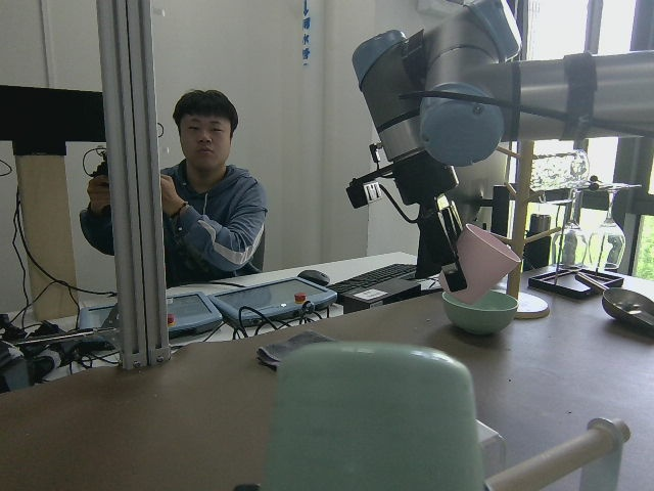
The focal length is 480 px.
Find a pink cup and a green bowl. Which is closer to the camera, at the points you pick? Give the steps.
Pink cup: at (486, 260), depth ~ 59.2 cm
Green bowl: at (486, 316), depth ~ 80.9 cm
Compare the depths: 59.2 < 80.9
Closer: pink cup
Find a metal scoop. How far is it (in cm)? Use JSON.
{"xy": [627, 306], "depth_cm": 94.6}
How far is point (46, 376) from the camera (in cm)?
87.8
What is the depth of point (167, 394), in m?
0.627
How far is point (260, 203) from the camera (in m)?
1.533
